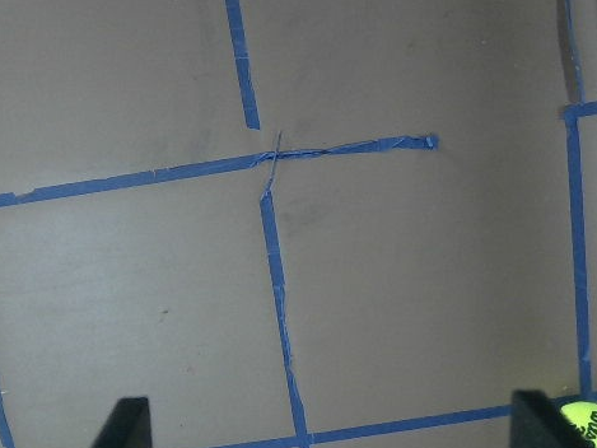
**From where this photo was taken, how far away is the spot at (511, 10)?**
431 mm

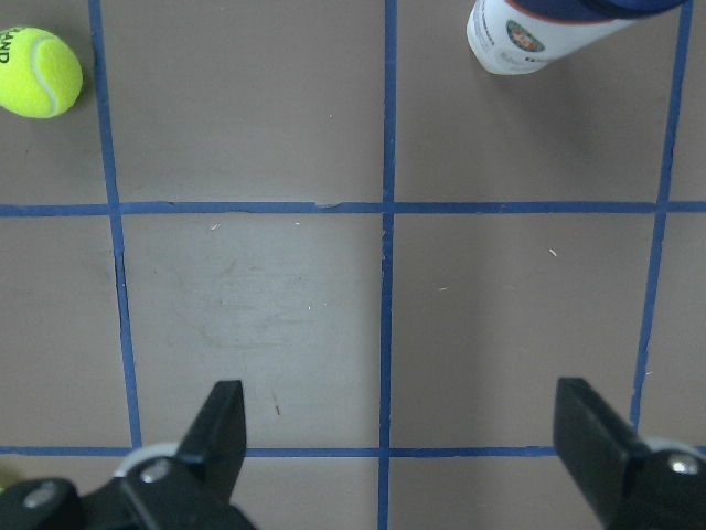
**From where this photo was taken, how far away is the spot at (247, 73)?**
425 mm

